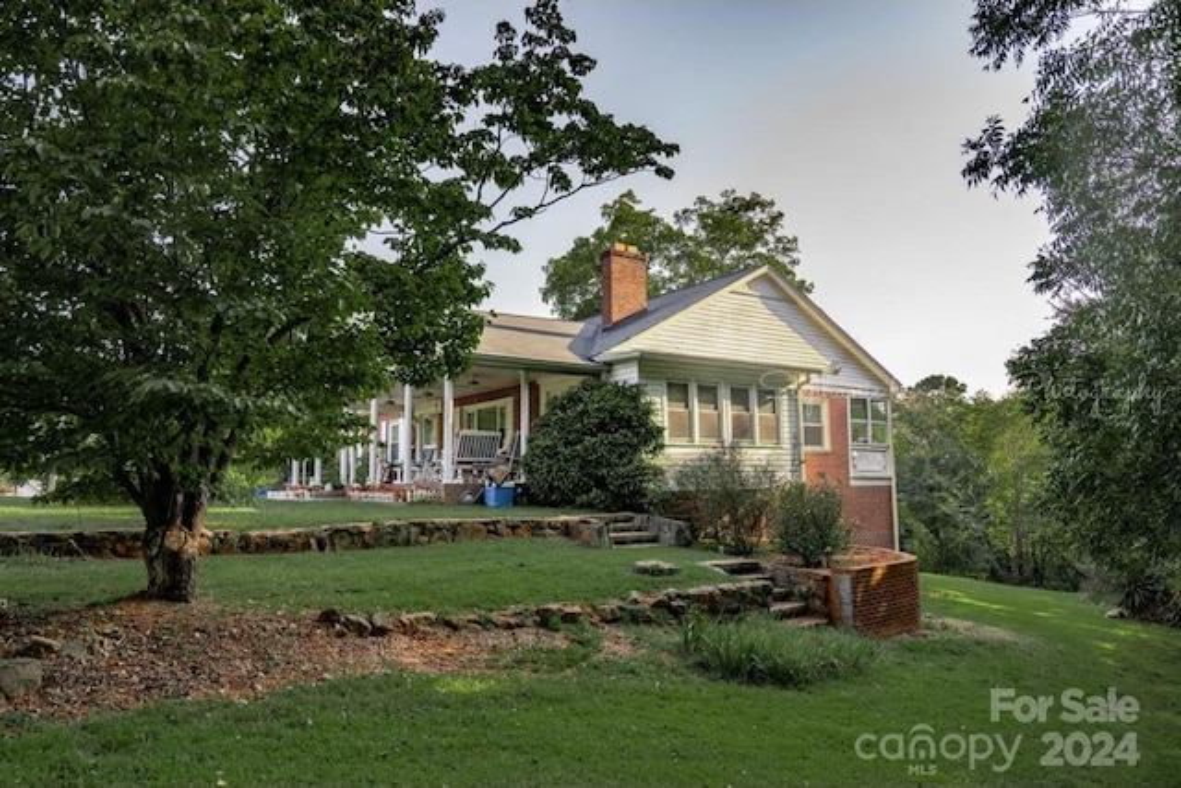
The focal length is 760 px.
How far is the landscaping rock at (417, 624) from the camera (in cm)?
690.0
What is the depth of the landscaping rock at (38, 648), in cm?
522.3
